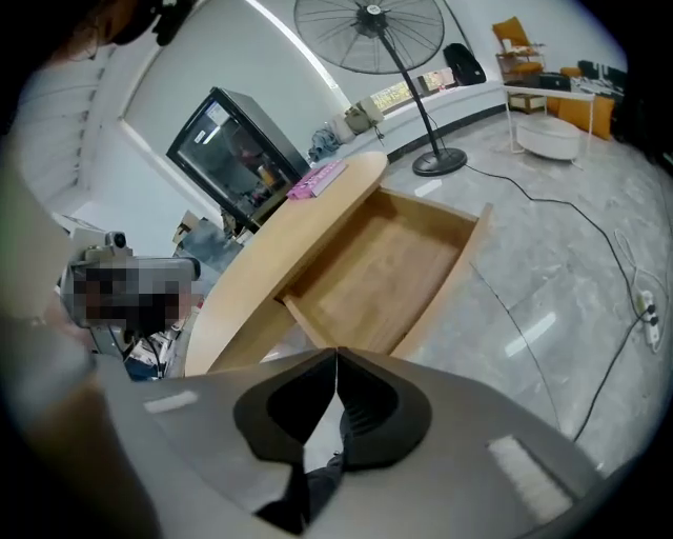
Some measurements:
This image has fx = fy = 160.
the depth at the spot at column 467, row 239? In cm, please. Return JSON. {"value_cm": 24.8}
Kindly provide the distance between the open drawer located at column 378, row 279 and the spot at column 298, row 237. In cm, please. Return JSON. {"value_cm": 19.5}
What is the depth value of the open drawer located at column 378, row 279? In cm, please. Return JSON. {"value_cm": 31.5}
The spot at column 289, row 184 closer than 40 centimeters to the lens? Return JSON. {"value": false}
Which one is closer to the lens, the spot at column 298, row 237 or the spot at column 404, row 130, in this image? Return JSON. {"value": "spot at column 298, row 237"}
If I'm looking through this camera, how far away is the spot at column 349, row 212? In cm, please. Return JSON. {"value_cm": 29.6}
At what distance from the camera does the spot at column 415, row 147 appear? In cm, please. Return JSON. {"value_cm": 118.5}
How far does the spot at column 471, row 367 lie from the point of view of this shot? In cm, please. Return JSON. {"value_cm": 33.4}
